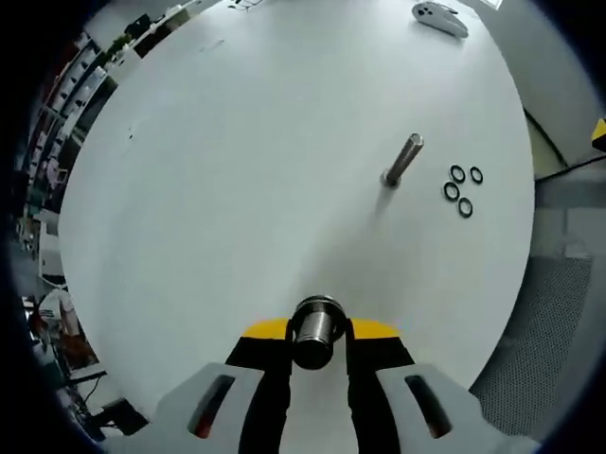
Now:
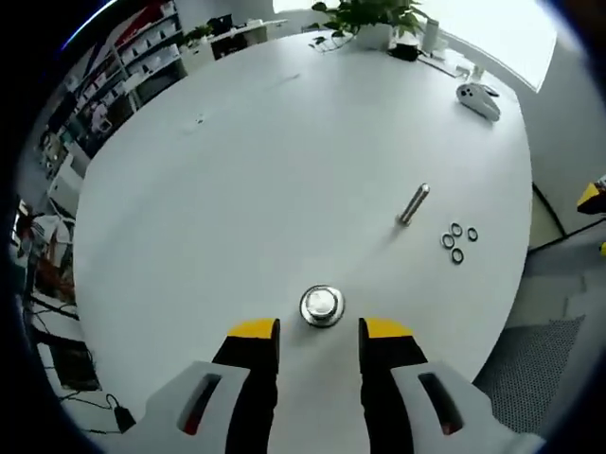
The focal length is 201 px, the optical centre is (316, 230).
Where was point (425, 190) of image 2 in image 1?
[418, 143]
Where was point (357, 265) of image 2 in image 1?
[349, 251]
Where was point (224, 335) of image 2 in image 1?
hidden
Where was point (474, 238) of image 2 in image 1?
[480, 180]
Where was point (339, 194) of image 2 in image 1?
[303, 165]
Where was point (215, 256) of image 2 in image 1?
[192, 286]
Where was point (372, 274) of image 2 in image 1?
[370, 258]
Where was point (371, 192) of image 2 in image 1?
[343, 151]
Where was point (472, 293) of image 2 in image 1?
[488, 247]
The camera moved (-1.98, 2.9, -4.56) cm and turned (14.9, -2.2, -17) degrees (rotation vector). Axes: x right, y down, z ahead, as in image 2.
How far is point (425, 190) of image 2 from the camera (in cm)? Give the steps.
Same point in image 1: (418, 143)
Lens distortion: too large to triangulate
Estimated depth ≈ 14.8 cm
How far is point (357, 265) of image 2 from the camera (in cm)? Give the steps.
Same point in image 1: (349, 251)
Lens distortion: small
Without the rotation = (349, 251) rotated by (-14.9, 2.2, 17) degrees = (343, 317)
Parallax in y = 317 - 265 = 52 px
Pixels from centre = 317 - 230 = 87 px
Depth = (focal length · move down - pixels from centre · move ahead) / parallax = (201 · 2.9 - 87 · (-4.56)) / 52 = (582.9 - (-396.72)) / 52 = 979.62 / 52 = 18.8 cm
